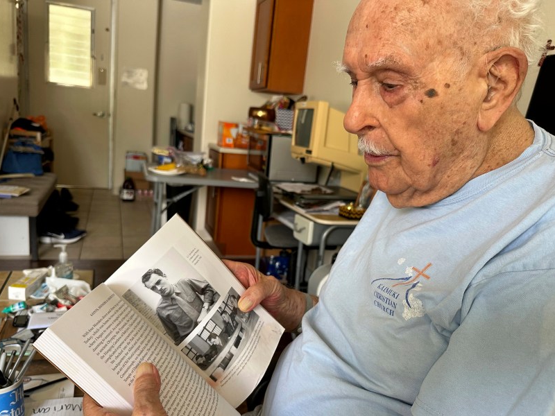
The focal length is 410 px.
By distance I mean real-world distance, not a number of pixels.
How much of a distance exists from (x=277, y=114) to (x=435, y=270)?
9.38ft

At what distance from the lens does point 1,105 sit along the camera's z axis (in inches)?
143

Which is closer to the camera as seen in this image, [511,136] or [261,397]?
[511,136]

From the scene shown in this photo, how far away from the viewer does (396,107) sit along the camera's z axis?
649 millimetres

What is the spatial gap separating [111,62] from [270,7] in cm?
285

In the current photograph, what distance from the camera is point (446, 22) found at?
0.57 metres

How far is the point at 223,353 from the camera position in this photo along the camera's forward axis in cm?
77

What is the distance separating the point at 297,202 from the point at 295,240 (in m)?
0.27

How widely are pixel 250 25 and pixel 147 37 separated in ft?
7.19

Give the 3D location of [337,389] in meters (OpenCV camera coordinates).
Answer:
(0.11, 0.32, 0.73)

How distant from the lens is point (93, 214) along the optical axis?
171 inches

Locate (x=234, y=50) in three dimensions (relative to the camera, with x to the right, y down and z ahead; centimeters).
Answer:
(-40, -146, 380)

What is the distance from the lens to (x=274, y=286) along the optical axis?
95 centimetres

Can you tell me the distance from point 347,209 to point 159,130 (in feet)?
14.2

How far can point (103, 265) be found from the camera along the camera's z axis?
2.97m

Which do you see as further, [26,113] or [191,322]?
[26,113]

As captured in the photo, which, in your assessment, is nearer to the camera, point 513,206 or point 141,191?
point 513,206

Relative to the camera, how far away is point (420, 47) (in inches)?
23.2

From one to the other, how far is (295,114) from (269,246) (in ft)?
3.11

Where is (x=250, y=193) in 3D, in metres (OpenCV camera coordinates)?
(-0.24, -0.13, 3.64)

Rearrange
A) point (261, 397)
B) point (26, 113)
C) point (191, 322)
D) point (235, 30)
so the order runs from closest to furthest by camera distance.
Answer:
point (191, 322) < point (261, 397) < point (235, 30) < point (26, 113)

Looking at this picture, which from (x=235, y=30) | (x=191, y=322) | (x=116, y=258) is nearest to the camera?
(x=191, y=322)

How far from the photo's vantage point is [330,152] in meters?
2.61
